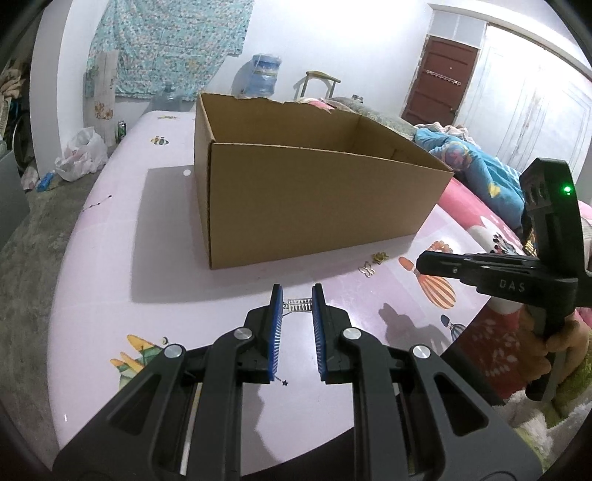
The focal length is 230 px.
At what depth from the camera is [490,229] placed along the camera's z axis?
1.127 ft

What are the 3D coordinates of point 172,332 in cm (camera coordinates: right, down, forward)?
(-8.9, 6.9, 13.4)

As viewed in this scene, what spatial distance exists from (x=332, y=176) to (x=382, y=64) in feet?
9.48

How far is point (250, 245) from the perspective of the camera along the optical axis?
0.18 metres

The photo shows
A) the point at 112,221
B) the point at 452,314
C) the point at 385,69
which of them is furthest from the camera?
the point at 385,69

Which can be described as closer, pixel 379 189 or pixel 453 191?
pixel 379 189

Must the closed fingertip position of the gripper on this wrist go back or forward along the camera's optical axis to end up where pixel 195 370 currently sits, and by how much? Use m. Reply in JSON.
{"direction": "back", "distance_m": 0.071}

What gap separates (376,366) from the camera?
0.193 ft

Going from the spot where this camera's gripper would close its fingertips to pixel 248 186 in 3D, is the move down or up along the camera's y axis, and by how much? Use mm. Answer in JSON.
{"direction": "up", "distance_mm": 67}

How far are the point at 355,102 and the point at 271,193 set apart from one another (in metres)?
0.87

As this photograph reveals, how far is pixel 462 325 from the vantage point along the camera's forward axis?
201 mm

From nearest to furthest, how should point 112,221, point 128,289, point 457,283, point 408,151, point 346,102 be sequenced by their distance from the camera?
point 128,289, point 112,221, point 457,283, point 408,151, point 346,102

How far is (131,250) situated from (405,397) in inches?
8.95

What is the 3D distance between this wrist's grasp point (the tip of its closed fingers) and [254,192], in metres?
0.07

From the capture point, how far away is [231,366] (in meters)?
0.06

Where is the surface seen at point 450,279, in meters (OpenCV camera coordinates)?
(0.208, 0.060, 0.255)

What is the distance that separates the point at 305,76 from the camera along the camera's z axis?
71.64 inches

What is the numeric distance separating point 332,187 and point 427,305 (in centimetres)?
16.8

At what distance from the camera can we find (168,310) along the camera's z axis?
14.5cm

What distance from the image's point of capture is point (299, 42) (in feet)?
5.05

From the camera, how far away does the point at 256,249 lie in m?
0.19

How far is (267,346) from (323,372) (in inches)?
0.85

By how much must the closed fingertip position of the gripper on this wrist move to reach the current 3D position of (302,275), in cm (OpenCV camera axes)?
(0.4, 0.2, 7.7)

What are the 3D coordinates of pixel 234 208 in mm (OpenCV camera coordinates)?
(-44, -19, 151)

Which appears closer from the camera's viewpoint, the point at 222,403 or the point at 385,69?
the point at 222,403

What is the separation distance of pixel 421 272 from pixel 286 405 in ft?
0.51

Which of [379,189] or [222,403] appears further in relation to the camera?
[379,189]
